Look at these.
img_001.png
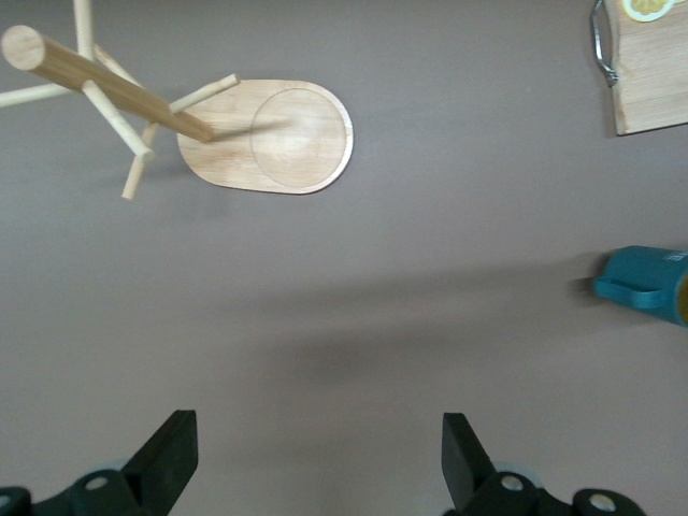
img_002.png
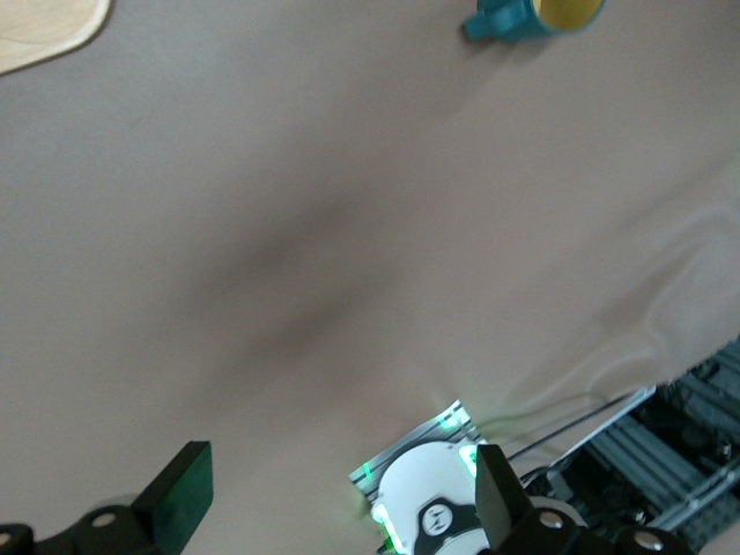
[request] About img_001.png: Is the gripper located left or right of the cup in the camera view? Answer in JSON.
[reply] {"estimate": "left"}
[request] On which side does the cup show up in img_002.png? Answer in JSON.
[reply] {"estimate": "right"}
